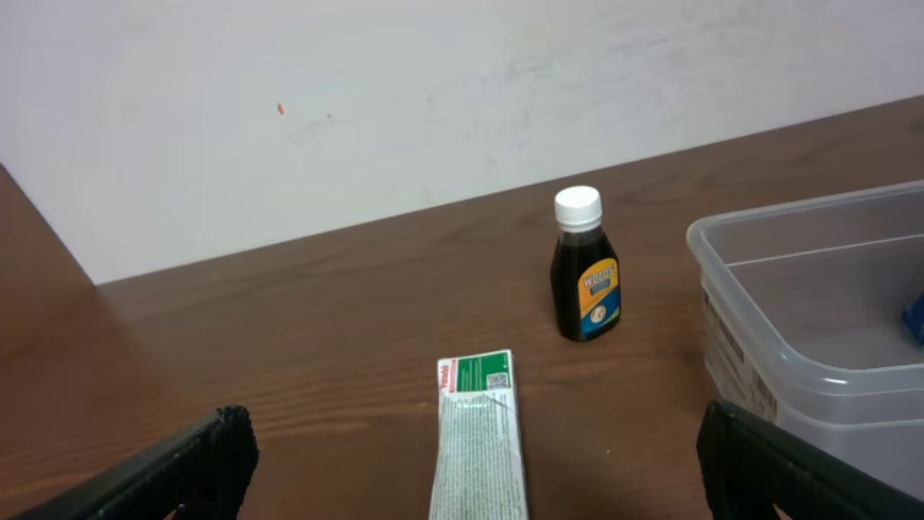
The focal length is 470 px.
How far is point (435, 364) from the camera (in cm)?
36.6
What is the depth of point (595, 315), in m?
0.34
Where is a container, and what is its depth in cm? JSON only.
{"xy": [813, 262], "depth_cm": 27.8}
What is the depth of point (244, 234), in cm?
63.3
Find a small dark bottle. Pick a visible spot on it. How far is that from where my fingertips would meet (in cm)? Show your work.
Where the fingertips would meet: at (460, 427), depth ≈ 9.5 cm
Small dark bottle: at (585, 260), depth ≈ 31.6 cm
Forward = object depth - fingertip depth = 31.6 - 9.5 = 22.1 cm
Right of the fingertips ≈ 8.2 cm
Down from the fingertips ≈ -3.4 cm
Distance = √(forward² + right² + down²) = √(22.1² + 8.2² + (-3.4)²) = 23.8 cm
